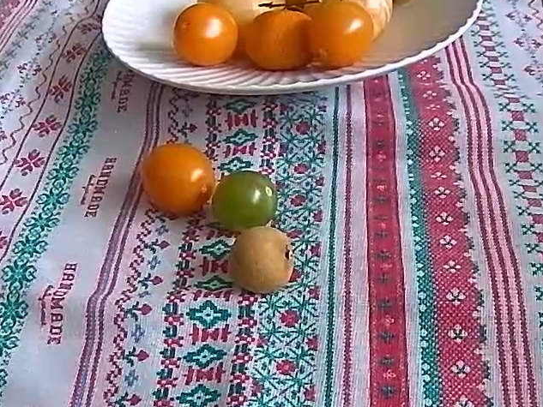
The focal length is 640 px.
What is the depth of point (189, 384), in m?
0.23
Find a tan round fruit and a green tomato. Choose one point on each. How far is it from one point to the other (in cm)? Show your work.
Tan round fruit: at (262, 254), depth ~ 23.5 cm
Green tomato: at (243, 200), depth ~ 25.6 cm
Difference across the image ~ 2.6 cm
Depth difference = 25.6 - 23.5 = 2.1 cm
Total distance = sqrt(difference across the image**2 + depth difference**2) = sqrt(2.6**2 + 2.1**2) = 3.3 cm
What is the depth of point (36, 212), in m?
0.28
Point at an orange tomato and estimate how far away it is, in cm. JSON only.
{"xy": [177, 172], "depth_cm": 26.2}
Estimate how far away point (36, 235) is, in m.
0.27
